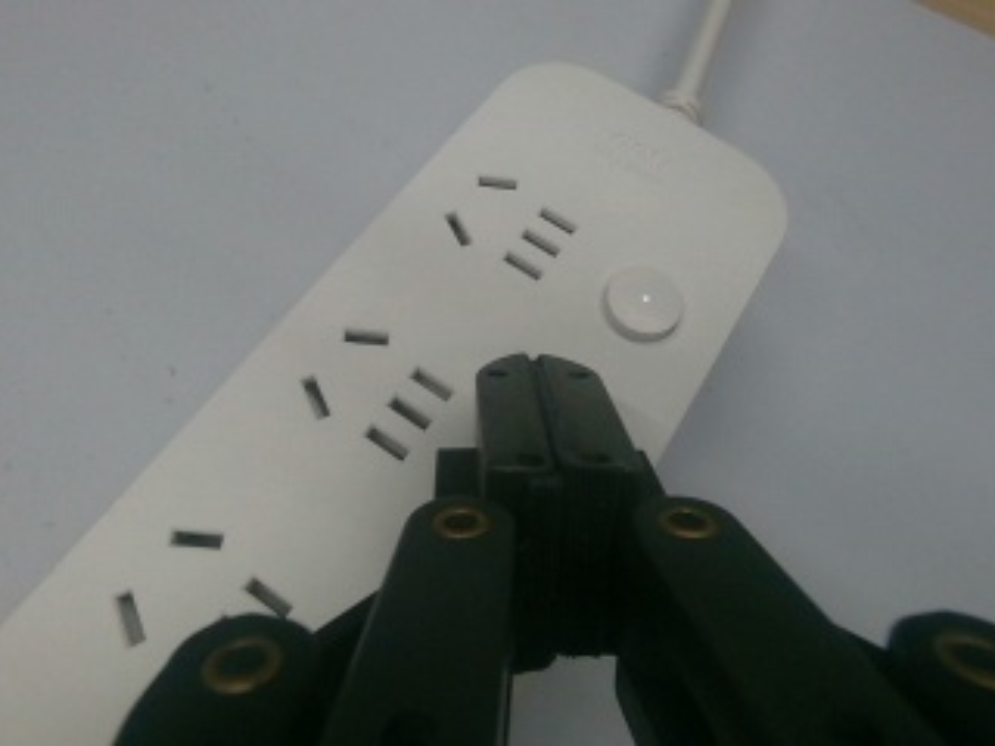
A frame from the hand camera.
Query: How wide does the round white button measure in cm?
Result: 1.4
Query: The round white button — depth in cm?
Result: 12.2
